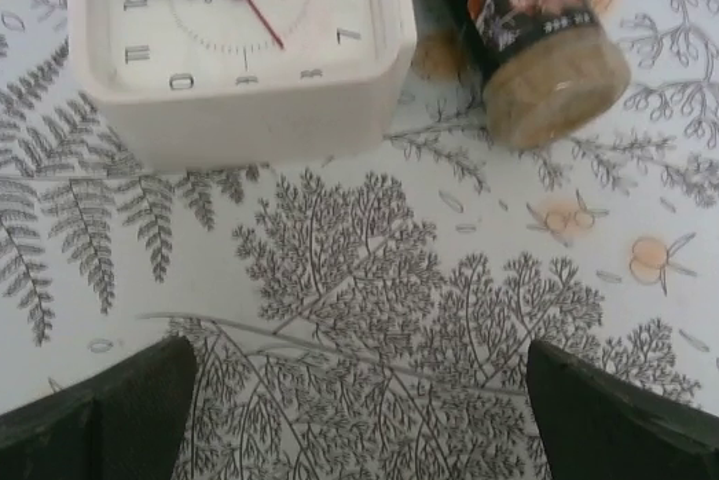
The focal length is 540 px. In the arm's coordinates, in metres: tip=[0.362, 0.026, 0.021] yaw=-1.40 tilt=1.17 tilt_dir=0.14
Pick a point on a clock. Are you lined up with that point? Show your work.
Clock: at (242, 47)
Spot straight below the gripper: (356, 354)
Gap right in the image: about -0.033 m
Gap up in the image: about 0.076 m
Image right, in the arm's axes = (cos(yaw), sin(yaw)) = (cos(-1.40), sin(-1.40)) = (0.170, -0.985)
Image up, in the arm's axes = (-sin(yaw), cos(yaw)) = (0.985, 0.170)
Move = gap right * image right + gap up * image up = -0.033 * (0.170, -0.985) + 0.076 * (0.985, 0.170) = (0.069, 0.045) m
New position = tip + move = (0.362, 0.026) + (0.069, 0.045) = (0.431, 0.071) m
Length of the move = sqrt(0.069^2 + 0.045^2) = 0.082 m
Lined up (within 0.02 m)? 0.082 >= 0.02, so no
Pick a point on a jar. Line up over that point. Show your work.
Jar: at (538, 33)
Spot straight below the gripper: (356, 354)
Gap right in the image: about 0.046 m
Gap up in the image: about 0.077 m
Image right, in the arm's axes = (cos(yaw), sin(yaw)) = (cos(-1.40), sin(-1.40)) = (0.170, -0.985)
Image up, in the arm's axes = (-sin(yaw), cos(yaw)) = (0.985, 0.170)
Move = gap right * image right + gap up * image up = 0.046 * (0.170, -0.985) + 0.077 * (0.985, 0.170) = (0.084, -0.032) m
New position = tip + move = (0.362, 0.026) + (0.084, -0.032) = (0.446, -0.006) m
Length of the move = sqrt(0.084^2 + (-0.032)^2) = 0.090 m
Lined up already (within 0.02 m)? 0.090 >= 0.02, so no
